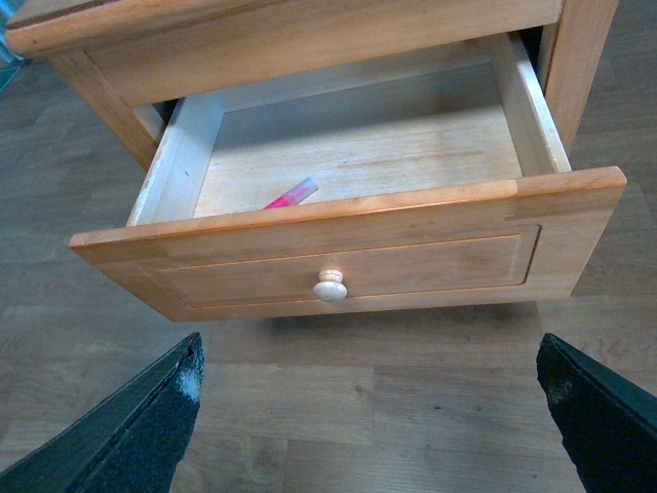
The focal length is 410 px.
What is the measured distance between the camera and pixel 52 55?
34.1cm

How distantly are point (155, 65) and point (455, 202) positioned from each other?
279 mm

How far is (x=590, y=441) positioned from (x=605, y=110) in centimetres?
88.2

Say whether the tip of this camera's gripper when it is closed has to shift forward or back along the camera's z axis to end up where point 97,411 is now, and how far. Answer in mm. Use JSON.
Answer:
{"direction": "back", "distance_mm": 29}

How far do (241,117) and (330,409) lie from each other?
0.423 metres

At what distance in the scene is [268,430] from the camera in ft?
1.968

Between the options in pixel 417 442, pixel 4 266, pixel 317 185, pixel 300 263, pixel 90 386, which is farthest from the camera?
pixel 4 266

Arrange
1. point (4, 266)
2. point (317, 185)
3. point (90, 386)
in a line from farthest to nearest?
point (4, 266)
point (90, 386)
point (317, 185)

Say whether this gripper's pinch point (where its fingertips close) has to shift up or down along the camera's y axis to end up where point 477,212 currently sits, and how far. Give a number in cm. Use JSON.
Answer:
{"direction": "up", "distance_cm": 4.6}

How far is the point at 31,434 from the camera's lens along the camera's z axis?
706mm

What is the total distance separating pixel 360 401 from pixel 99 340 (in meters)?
0.523

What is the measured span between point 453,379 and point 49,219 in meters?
1.013

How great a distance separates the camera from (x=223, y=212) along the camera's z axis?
438mm

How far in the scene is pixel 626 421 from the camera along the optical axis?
7.2cm

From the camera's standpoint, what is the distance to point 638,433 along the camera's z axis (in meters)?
0.070

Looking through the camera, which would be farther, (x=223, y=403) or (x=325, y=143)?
(x=223, y=403)

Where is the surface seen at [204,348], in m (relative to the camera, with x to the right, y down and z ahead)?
(-0.214, 0.167, 0.702)

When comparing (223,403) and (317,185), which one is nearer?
(317,185)

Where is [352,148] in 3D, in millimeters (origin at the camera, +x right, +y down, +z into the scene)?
(25, -112, 445)

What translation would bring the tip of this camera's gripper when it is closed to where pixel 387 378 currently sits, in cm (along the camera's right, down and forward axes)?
(7.7, 16.3, 49.7)

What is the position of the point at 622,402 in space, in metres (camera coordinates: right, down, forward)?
(0.053, 0.027, 0.073)

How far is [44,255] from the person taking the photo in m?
0.945

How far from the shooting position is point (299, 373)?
63.6 cm

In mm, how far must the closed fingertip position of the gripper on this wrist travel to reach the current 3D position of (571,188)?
186

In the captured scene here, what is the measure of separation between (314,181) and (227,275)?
0.158m

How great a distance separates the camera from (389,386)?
1.935 feet
